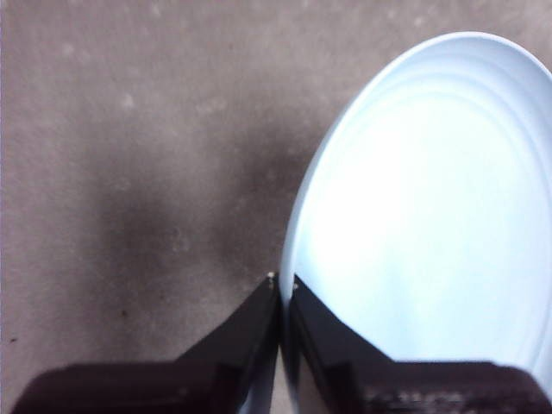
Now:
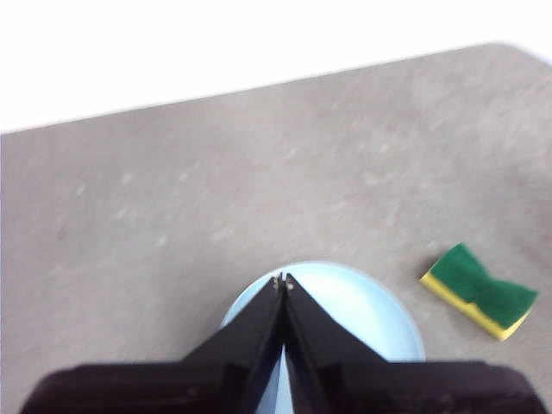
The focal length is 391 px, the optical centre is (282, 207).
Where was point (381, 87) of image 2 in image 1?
out of view
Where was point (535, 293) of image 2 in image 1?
out of view
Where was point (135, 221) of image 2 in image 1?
[87, 68]
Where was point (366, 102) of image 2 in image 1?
out of view
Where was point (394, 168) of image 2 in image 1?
hidden
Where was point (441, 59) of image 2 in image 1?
out of view
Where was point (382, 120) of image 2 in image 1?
out of view
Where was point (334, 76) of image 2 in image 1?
out of view
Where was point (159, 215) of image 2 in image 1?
[122, 65]
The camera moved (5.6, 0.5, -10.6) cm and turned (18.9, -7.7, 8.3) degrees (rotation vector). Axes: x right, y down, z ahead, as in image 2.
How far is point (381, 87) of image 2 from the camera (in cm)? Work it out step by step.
In image 1: out of view, so can't triangulate
Depth by eye: about 81.5 cm
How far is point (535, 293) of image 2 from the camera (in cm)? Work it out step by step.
In image 1: out of view, so can't triangulate
Depth by eye: about 42.6 cm
